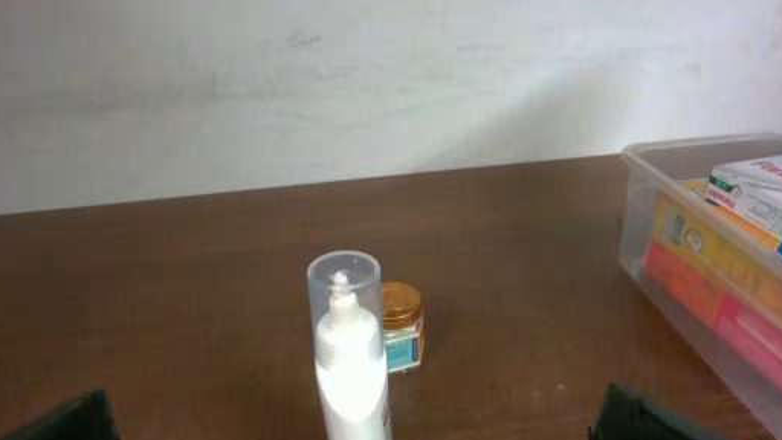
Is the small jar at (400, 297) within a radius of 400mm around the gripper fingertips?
yep
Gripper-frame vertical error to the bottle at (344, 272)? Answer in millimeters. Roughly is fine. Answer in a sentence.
The gripper should go 24mm down.
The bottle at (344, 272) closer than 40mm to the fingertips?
nope
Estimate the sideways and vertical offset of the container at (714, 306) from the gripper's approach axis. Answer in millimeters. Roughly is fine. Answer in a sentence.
Move 223mm to the right and 103mm down.
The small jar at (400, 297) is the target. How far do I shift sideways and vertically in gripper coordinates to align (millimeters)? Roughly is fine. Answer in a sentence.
Shift 26mm to the right and 101mm down.
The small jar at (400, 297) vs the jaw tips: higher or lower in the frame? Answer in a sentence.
In the frame, the small jar at (400, 297) appears higher than the jaw tips.
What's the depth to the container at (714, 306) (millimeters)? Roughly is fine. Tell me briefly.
Maybe 309mm.
